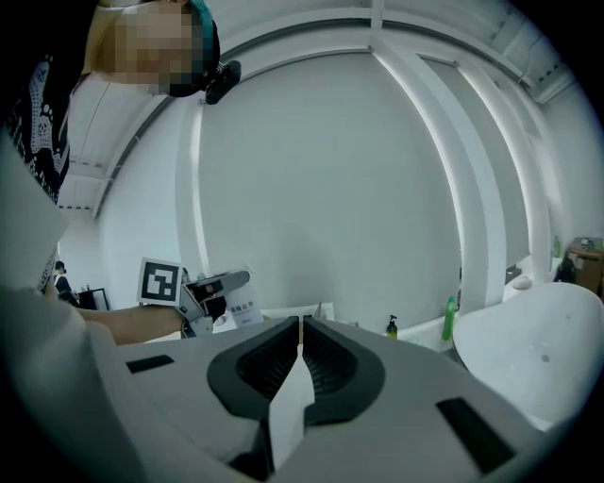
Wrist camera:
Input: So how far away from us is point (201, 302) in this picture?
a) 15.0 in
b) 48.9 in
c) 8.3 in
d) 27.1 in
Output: c)
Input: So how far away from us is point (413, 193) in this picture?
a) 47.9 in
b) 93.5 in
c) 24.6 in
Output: c)
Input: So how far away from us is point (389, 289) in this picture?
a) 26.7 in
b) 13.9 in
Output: a)
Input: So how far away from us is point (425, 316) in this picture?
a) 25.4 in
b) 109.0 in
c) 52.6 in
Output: a)
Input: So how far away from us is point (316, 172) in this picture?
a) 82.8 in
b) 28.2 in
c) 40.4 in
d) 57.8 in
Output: b)
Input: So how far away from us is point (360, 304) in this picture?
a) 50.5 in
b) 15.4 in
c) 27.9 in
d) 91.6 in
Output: c)
